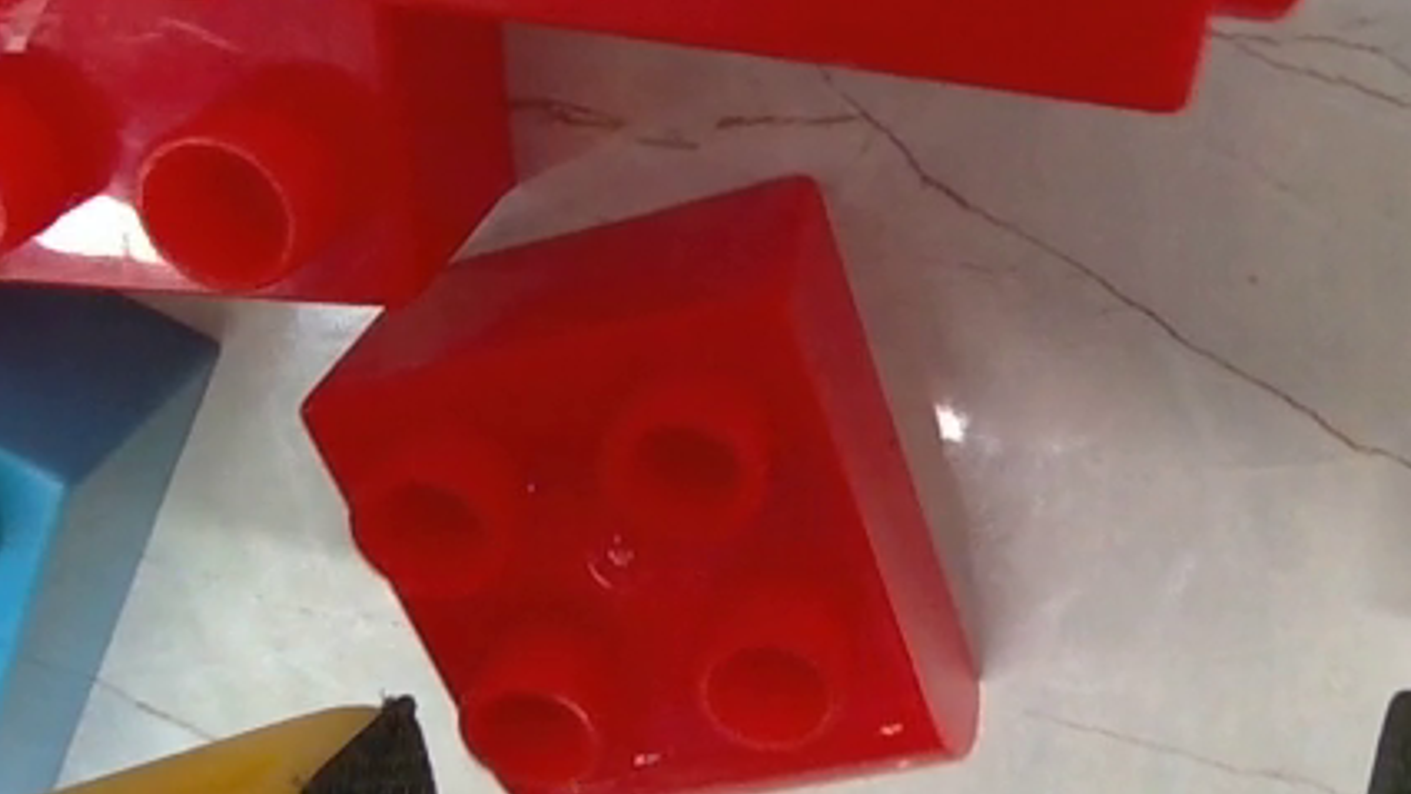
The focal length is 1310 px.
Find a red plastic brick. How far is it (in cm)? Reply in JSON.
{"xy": [615, 450], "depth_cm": 7.7}
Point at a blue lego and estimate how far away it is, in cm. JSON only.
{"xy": [11, 423], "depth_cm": 8.5}
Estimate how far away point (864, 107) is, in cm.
8.9
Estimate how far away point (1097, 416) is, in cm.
9.8
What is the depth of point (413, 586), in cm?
8.0
